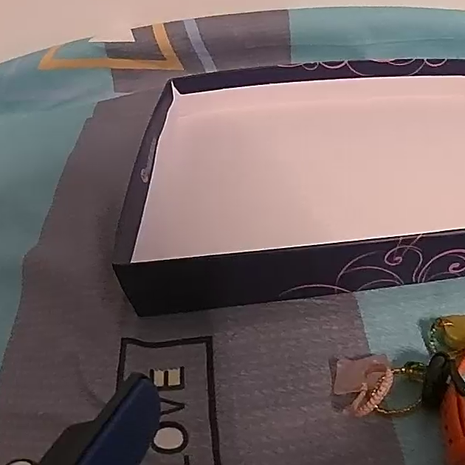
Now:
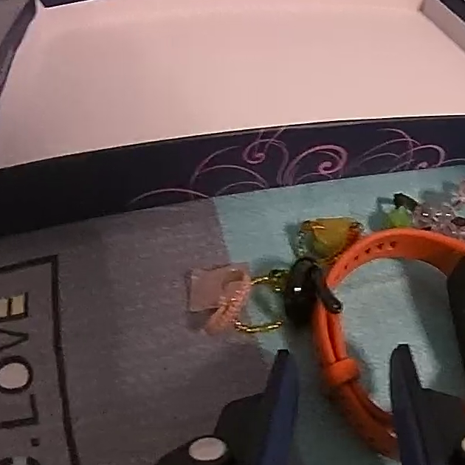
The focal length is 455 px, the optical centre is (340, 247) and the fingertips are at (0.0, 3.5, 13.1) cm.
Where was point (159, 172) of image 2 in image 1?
[309, 272]
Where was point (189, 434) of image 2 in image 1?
out of view
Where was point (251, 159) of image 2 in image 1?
[390, 262]
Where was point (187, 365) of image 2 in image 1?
[331, 441]
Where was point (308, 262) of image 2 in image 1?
[442, 357]
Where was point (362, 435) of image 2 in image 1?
out of view
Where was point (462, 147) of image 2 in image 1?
out of view
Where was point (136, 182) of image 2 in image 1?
[288, 279]
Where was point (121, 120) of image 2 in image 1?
[269, 216]
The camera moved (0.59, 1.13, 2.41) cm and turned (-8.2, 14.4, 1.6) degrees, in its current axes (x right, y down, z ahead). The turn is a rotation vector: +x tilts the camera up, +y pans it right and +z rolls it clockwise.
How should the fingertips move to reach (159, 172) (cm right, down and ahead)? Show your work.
In image 1: (309, 272)
Lens distortion: too large to triangulate
Depth: about 14.8 cm
Right of the camera: about -6.3 cm
Down from the camera: about -2.6 cm
Offset = (right, down, depth) - fingertips = (-6.3, -2.6, 14.8) - (0.0, 3.5, 13.1) = (-6.3, -6.1, 1.7) cm
If I closed now, would that point be between the fingertips? no
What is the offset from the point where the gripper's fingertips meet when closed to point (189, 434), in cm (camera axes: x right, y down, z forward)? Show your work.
In image 1: out of view, so can't triangulate
Depth: about 11.5 cm
Right of the camera: about -4.2 cm
Down from the camera: about 5.3 cm
Offset = (right, down, depth) - fingertips = (-4.2, 5.3, 11.5) - (0.0, 3.5, 13.1) = (-4.2, 1.8, -1.6) cm
If I closed now, would that point be between the fingertips? maybe
